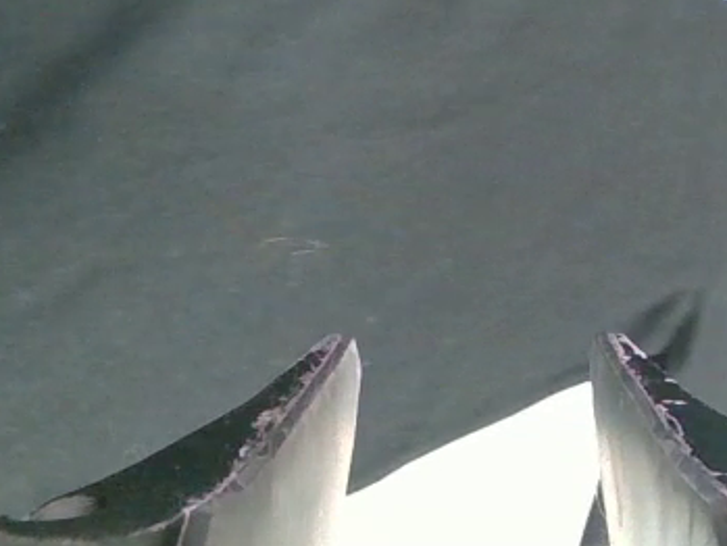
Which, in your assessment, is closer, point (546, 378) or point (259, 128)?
point (259, 128)

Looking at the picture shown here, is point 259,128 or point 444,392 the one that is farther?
point 444,392

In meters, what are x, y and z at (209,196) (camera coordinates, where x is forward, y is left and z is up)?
(0.201, 0.036, 0.019)

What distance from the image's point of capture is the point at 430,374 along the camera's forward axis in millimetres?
268

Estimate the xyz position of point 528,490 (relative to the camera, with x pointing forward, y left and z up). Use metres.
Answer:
(0.332, -0.068, -0.089)

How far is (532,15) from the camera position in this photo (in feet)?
0.808

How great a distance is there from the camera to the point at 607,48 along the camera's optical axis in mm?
273

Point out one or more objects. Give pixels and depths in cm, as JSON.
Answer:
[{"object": "shirt", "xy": [330, 63], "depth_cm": 20.9}]

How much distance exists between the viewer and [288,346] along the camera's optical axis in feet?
0.754

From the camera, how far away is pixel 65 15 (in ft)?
0.557

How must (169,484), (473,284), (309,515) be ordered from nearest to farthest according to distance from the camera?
(169,484) → (309,515) → (473,284)

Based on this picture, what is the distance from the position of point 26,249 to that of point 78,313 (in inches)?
0.75

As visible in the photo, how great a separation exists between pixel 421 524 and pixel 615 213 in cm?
13.7

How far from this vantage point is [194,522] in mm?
71

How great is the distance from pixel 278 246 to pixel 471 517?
0.505ft

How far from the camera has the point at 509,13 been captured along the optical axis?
241mm

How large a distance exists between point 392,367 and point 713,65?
18.6 cm

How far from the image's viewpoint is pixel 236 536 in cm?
7.8
